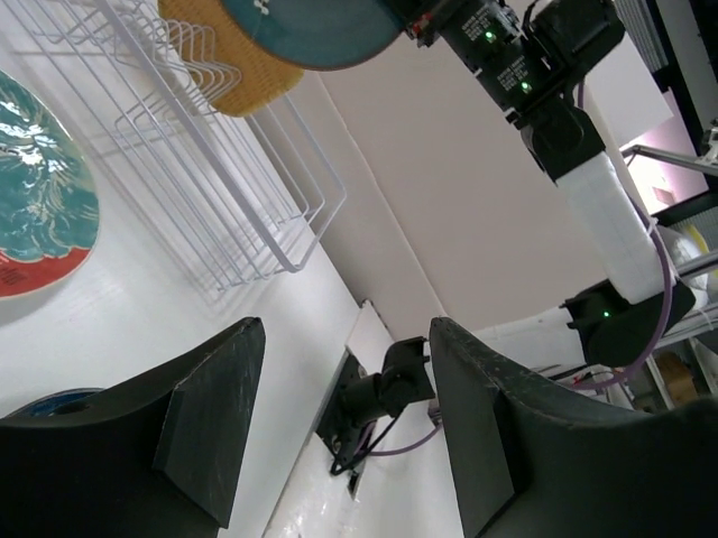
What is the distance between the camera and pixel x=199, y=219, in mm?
527 millimetres.
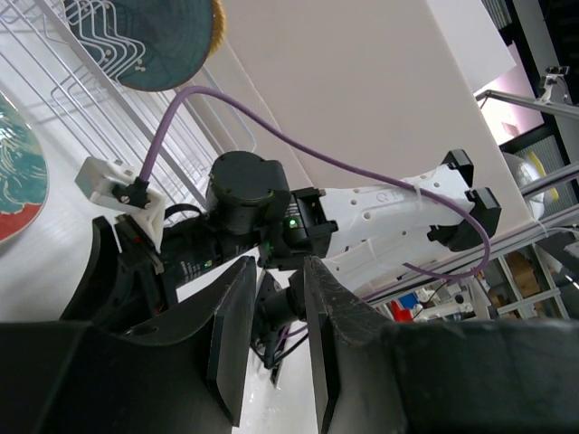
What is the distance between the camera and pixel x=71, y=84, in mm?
487 millimetres.
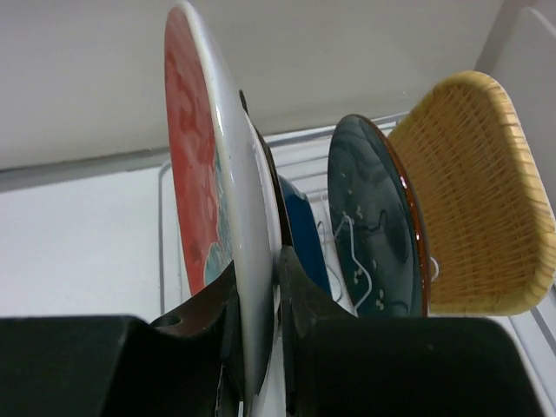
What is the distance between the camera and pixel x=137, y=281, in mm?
429 millimetres.
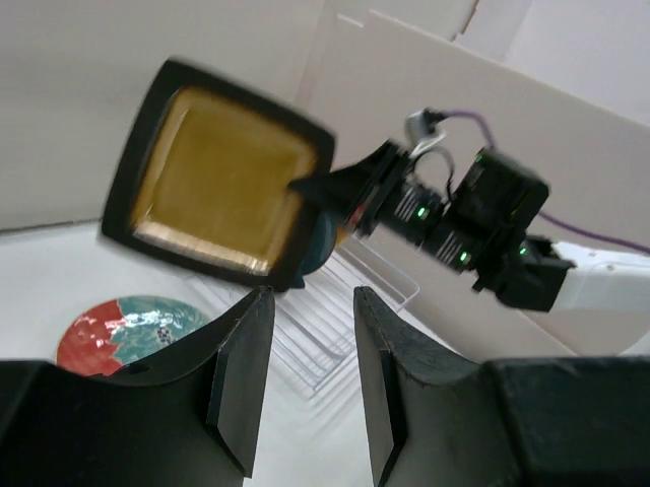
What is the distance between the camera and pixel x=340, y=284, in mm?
882 millimetres.
